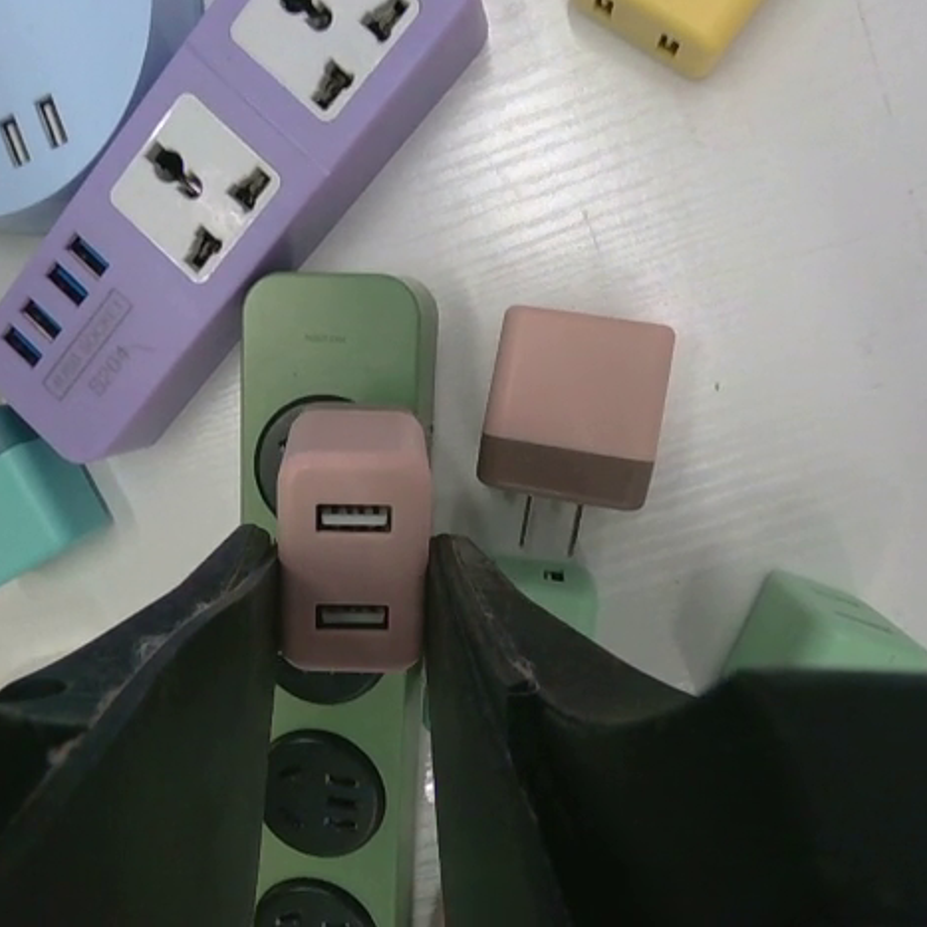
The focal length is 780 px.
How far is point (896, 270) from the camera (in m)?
0.187
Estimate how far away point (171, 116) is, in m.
0.189
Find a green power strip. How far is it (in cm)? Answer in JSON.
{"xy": [328, 338], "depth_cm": 19.1}
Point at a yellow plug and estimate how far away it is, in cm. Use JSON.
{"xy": [681, 16], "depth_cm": 16.6}
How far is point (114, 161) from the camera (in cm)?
19.4
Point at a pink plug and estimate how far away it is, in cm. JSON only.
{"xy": [356, 481], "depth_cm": 12.9}
